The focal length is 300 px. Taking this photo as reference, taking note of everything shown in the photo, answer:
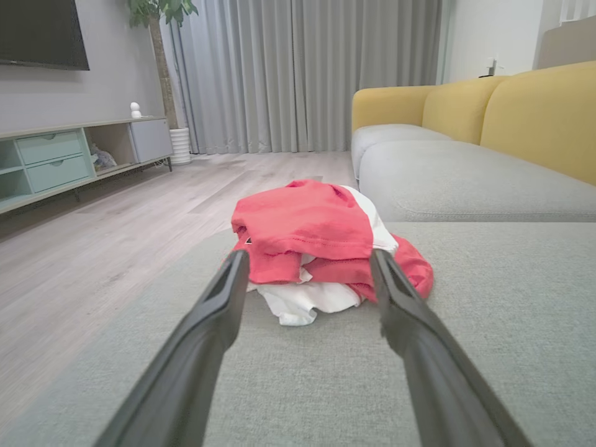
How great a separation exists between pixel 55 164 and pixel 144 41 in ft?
6.187

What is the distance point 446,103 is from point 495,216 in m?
1.704

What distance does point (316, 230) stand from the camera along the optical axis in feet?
0.901

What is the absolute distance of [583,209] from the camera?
605 millimetres

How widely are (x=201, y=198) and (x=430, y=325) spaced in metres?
2.071

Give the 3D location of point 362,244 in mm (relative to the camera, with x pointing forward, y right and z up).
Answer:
(270, 58, -20)

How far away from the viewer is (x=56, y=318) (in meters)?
0.909

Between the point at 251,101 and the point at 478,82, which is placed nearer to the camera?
the point at 478,82

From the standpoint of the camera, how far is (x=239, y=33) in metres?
3.377

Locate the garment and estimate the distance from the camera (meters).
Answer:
[310, 230], 0.274 meters

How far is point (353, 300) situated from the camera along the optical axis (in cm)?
27.4

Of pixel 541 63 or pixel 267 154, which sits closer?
pixel 541 63

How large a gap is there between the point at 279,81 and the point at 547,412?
3768mm

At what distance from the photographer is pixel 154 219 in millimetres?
1690

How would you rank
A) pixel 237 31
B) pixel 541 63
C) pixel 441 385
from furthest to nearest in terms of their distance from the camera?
pixel 237 31
pixel 541 63
pixel 441 385

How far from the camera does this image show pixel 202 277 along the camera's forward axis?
1.228 ft

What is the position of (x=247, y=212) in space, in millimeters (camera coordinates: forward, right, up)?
(349, -57, 12)

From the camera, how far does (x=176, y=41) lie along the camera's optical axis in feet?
11.380
